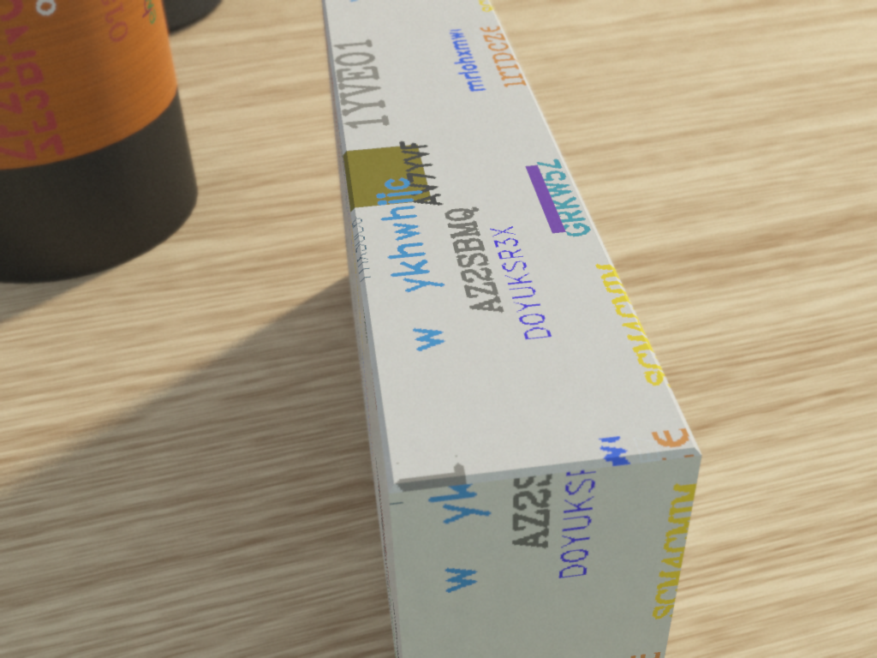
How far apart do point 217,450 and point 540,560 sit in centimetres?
14.0

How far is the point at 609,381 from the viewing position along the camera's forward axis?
0.466 feet

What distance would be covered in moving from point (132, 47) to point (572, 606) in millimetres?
221

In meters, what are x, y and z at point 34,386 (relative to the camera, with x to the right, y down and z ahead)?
(-0.109, 0.016, 0.283)

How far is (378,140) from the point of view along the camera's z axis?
19.6 centimetres

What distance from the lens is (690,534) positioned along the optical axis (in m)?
0.24

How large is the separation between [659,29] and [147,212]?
0.807 feet

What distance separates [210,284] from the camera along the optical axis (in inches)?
12.50

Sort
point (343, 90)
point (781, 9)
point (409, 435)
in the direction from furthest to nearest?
point (781, 9), point (343, 90), point (409, 435)

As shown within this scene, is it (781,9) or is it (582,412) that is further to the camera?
(781,9)

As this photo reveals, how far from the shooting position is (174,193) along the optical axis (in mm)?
335

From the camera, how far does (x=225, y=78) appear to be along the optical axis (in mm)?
429

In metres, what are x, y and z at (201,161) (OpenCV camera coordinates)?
(-0.085, -0.060, 0.376)

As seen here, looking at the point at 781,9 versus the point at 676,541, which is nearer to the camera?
the point at 676,541

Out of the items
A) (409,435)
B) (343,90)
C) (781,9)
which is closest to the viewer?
(409,435)

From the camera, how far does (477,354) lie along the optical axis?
14.7 centimetres

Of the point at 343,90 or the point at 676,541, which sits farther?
the point at 343,90

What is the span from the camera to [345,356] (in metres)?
0.29

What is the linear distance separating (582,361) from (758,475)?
12.4 cm

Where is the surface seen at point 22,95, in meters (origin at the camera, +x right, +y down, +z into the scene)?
(-0.113, -0.063, 0.284)

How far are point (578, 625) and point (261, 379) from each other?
0.15 m

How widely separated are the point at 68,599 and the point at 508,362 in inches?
5.27

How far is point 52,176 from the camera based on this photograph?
30.0 cm
